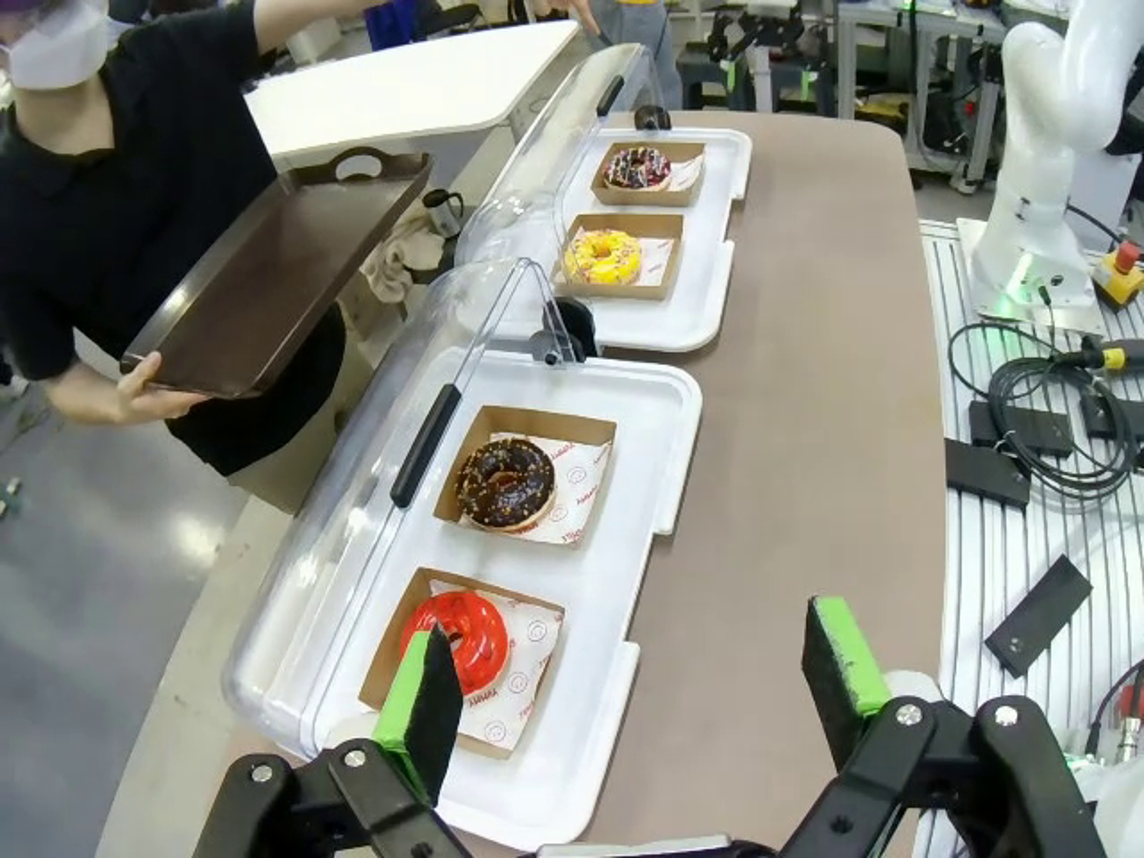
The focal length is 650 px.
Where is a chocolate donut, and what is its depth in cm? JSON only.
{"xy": [506, 483], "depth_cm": 58.6}
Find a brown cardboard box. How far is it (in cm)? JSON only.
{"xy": [676, 152], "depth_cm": 87.3}
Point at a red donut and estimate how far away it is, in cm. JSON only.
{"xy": [471, 621], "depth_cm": 50.5}
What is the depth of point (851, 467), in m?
0.560
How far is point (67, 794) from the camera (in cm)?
128.5
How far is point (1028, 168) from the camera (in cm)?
65.2
